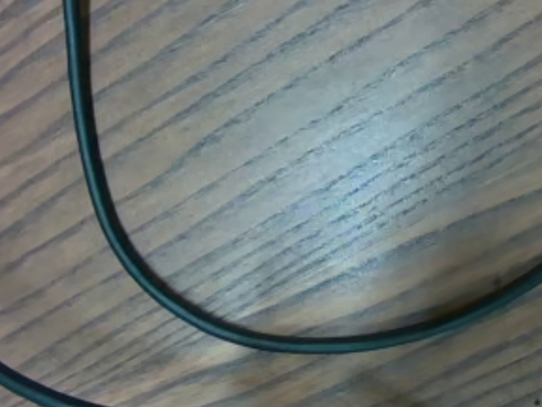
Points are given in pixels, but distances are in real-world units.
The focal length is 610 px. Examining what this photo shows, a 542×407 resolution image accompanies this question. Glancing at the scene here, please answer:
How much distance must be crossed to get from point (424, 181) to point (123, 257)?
90 millimetres

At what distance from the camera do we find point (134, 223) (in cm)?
19.0

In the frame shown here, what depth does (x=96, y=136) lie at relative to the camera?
0.636ft

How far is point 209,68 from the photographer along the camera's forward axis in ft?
0.612

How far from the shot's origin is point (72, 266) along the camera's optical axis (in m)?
0.194

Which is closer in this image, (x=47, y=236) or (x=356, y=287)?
(x=356, y=287)

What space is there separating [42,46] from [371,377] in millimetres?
139

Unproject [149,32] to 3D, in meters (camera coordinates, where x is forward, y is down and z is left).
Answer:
(0.191, -0.050, 0.035)

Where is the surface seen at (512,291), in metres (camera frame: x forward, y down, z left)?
(0.160, 0.024, -0.067)

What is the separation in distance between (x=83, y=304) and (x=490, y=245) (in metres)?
0.121

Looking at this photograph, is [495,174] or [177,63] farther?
[177,63]

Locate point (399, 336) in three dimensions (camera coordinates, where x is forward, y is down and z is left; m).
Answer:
(0.168, 0.038, -0.036)

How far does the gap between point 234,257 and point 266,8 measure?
2.87 inches

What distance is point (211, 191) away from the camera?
0.185 meters

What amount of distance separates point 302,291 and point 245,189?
1.33 inches

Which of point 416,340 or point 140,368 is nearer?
point 416,340

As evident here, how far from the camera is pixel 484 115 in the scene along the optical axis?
16.6 cm

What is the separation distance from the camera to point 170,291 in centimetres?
18.6

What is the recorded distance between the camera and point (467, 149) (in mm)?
167

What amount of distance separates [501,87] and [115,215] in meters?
0.118

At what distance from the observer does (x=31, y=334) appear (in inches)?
7.75
